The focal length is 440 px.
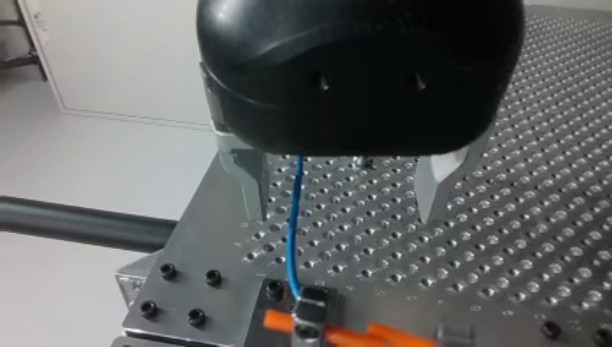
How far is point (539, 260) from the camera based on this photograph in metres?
0.314

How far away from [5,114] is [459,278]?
6.339ft

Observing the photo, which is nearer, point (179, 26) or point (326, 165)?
point (326, 165)

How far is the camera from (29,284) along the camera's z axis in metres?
1.156

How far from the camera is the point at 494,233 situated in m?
0.333

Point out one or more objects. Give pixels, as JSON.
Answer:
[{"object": "small black block", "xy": [311, 318]}]

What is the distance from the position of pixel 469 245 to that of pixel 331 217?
104mm

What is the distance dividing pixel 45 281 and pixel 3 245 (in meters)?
0.213

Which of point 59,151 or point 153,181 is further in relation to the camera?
point 59,151

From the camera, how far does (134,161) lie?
152.3 centimetres

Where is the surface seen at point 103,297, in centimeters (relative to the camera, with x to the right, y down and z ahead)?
(-53.3, 29.4, 113.9)

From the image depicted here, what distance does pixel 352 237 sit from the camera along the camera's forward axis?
0.326 metres

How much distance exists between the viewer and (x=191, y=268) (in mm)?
297

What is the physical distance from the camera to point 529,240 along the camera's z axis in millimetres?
329

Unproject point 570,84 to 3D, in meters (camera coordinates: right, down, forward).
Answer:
(0.318, -0.120, 0.536)

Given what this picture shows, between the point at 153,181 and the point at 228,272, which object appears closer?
the point at 228,272

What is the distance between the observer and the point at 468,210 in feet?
1.160

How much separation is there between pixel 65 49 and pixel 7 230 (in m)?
1.396
